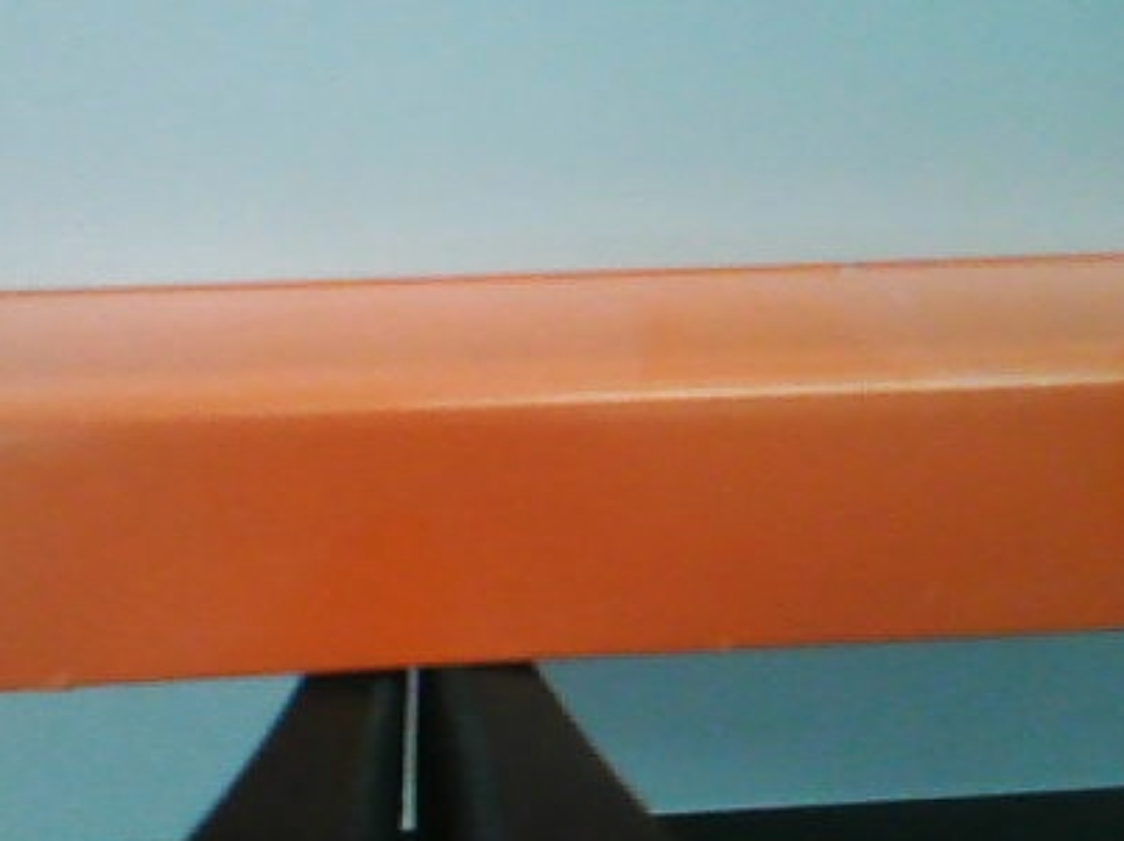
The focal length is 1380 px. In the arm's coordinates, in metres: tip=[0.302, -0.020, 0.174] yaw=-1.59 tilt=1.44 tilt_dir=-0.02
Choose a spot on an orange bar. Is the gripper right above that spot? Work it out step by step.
Orange bar: pixel (445, 487)
Where the gripper would land: (412, 683)
Error right in the image ~ 0.001 m
Error up in the image ~ -0.011 m, ignoring height (the point only appears above the landing spot because of the viewpoint)
Image right, in the arm's axes = (cos(yaw), sin(yaw)) = (cos(-1.59), sin(-1.59)) = (-0.019, -1.000)
Image up, in the arm's axes = (-sin(yaw), cos(yaw)) = (1.000, -0.019)
Move = error right * image right + error up * image up = 0.001 * (-0.019, -1.000) + (-0.011) * (1.000, -0.019) = (-0.011, -0.001) m
New position = tip + move = (0.302, -0.020) + (-0.011, -0.001) = (0.291, -0.021) m
Distance to move = sqrt((-0.011)**2 + (-0.001)**2) = 0.011 m
Lined up (within 0.02 m)? 0.011 < 0.02, so yes
